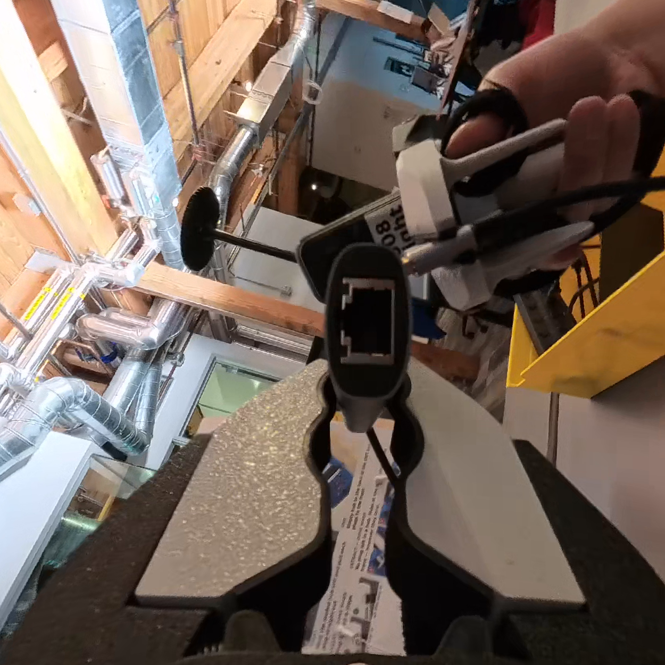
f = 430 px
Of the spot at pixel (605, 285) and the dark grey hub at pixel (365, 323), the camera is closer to the dark grey hub at pixel (365, 323).
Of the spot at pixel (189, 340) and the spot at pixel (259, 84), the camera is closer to the spot at pixel (189, 340).
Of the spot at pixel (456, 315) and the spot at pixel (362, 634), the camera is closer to the spot at pixel (362, 634).
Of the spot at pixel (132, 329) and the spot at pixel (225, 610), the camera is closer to the spot at pixel (225, 610).
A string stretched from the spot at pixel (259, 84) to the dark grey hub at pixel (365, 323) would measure 6.02 m.
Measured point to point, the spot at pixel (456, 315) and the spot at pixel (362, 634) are 4.42 m apart.
